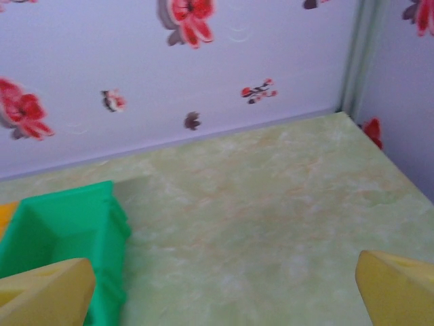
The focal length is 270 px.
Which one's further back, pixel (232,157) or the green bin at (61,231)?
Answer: pixel (232,157)
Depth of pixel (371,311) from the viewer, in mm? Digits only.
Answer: 85
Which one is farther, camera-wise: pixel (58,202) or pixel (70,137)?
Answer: pixel (70,137)
